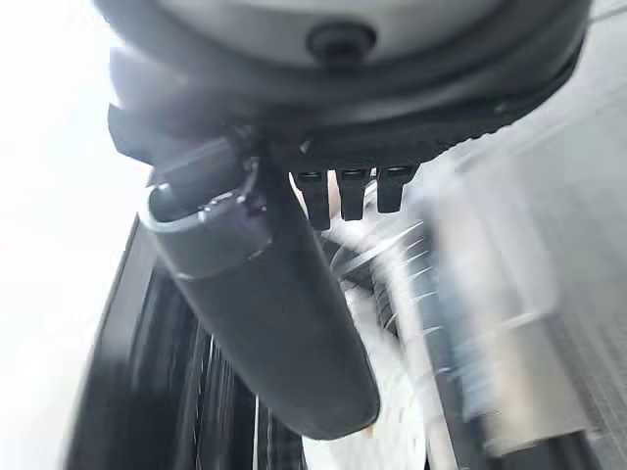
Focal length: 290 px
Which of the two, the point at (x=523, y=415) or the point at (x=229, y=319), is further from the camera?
point at (x=523, y=415)
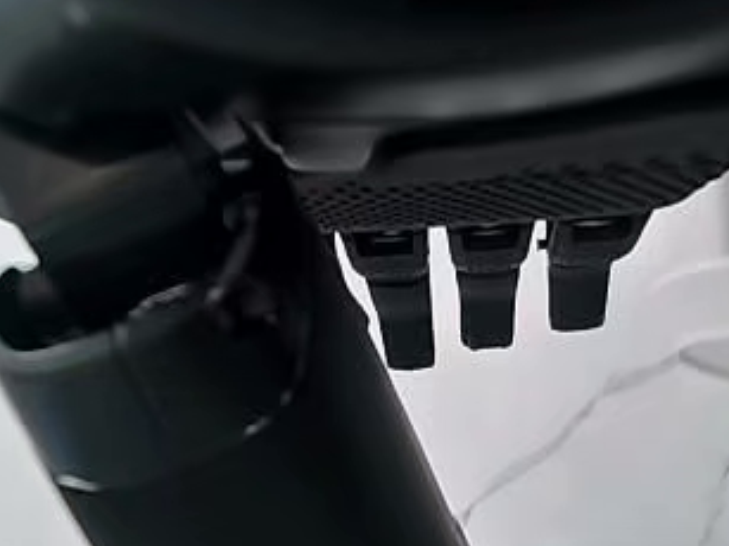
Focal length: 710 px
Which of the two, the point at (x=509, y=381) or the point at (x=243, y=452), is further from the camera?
point at (x=509, y=381)
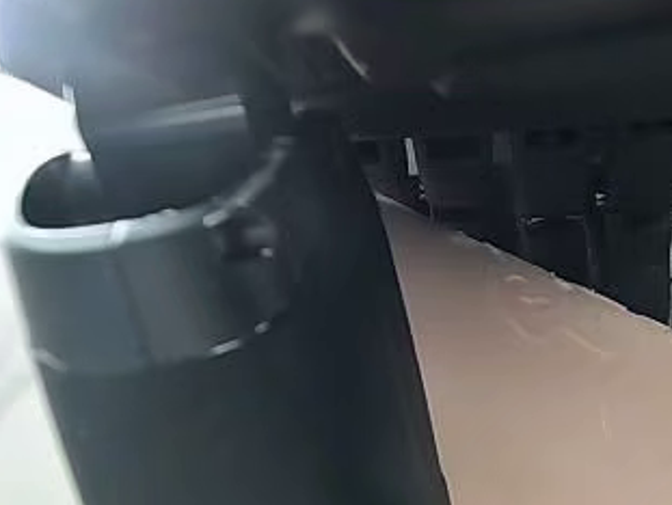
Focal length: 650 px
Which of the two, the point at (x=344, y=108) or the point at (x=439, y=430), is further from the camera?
point at (x=439, y=430)
